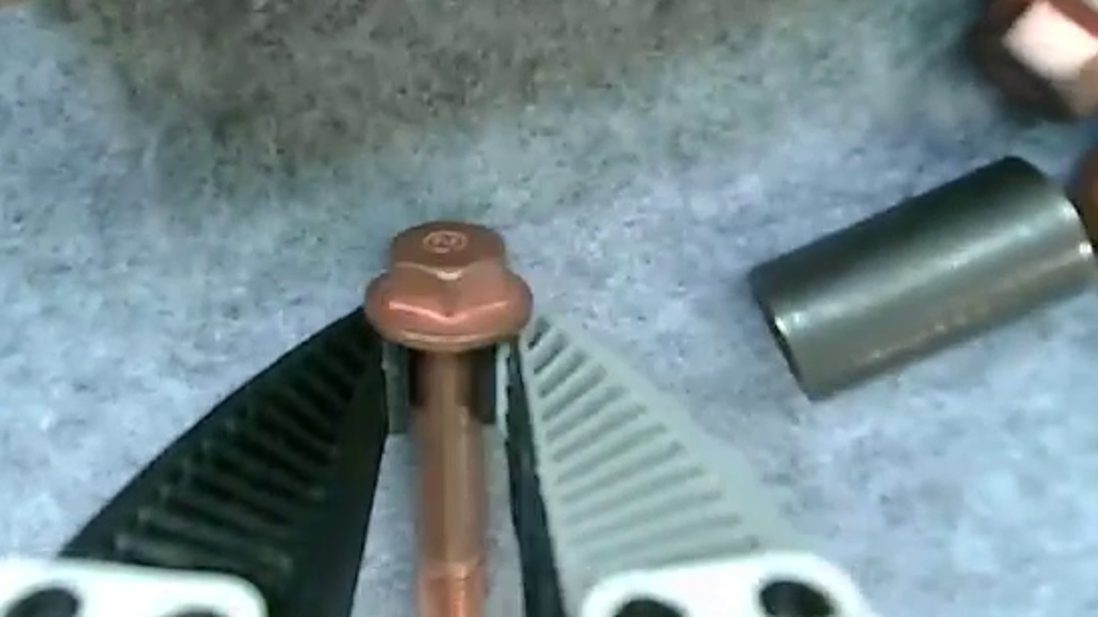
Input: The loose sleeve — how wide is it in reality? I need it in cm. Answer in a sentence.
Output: It's about 1.7 cm across.
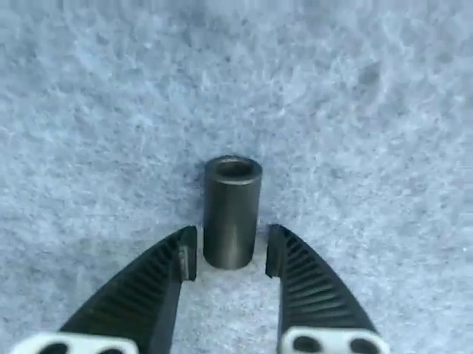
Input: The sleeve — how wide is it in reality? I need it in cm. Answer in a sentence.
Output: It's about 1.8 cm across.
